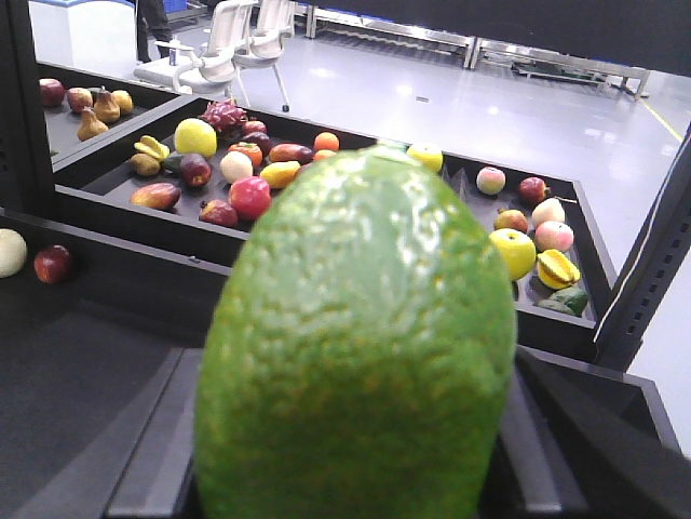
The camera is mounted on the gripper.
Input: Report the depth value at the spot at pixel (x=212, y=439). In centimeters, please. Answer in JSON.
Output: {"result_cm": 9}
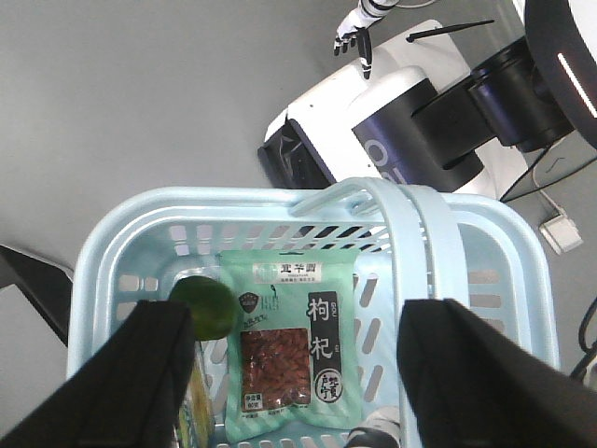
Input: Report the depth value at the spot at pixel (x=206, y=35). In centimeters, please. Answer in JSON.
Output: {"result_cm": 122}
